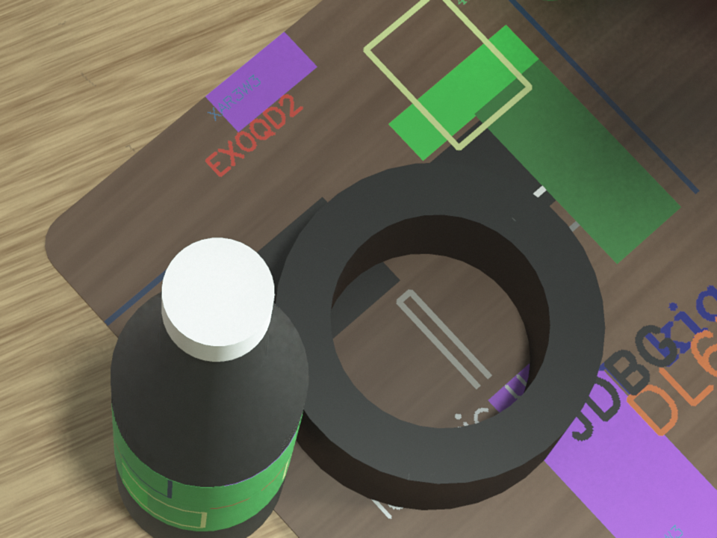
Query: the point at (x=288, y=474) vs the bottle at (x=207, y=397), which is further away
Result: The point at (x=288, y=474).
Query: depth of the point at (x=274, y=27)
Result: 94.5 centimetres.
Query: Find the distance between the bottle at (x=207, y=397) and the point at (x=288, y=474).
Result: 18.0 centimetres.
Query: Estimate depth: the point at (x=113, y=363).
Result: 75.8 centimetres.
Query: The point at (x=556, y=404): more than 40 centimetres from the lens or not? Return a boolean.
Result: True
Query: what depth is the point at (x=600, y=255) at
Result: 92.8 centimetres.
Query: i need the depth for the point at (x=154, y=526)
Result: 86.3 centimetres.
